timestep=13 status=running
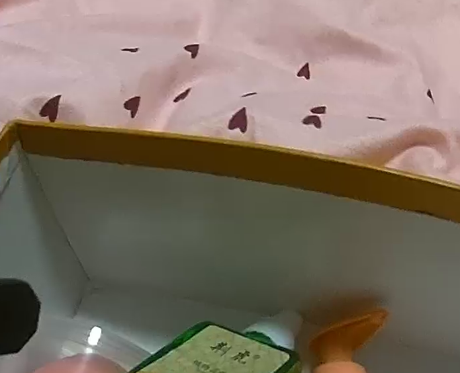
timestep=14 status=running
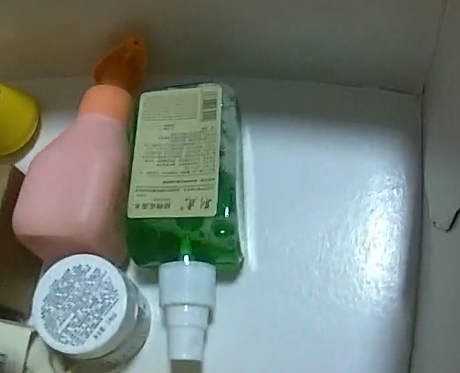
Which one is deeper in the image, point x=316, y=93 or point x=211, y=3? point x=316, y=93
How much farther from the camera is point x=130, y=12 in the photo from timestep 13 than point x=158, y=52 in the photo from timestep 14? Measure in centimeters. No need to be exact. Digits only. 14
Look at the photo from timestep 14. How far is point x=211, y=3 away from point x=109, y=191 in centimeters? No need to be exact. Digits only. 9
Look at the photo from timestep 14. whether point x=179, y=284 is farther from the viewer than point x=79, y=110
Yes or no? No
